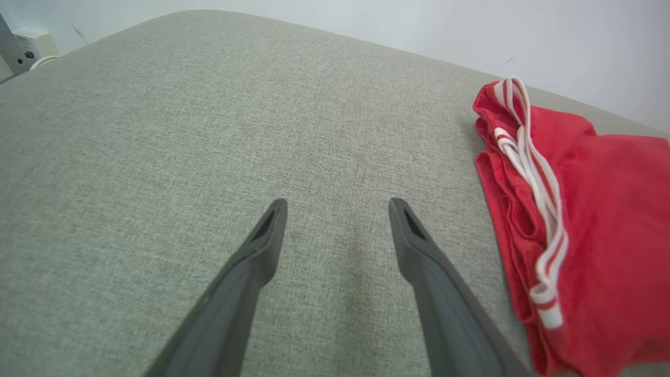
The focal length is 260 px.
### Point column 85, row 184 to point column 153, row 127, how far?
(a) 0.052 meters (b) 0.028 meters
a

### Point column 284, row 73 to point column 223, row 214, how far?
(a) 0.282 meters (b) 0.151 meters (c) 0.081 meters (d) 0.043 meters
b

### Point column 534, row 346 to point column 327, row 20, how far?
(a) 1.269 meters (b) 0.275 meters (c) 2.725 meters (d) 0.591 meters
d

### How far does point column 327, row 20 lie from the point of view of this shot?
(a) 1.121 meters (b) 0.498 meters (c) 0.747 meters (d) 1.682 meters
b

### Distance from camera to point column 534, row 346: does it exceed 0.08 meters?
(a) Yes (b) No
a

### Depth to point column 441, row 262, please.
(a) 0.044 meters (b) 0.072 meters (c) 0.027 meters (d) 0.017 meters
b

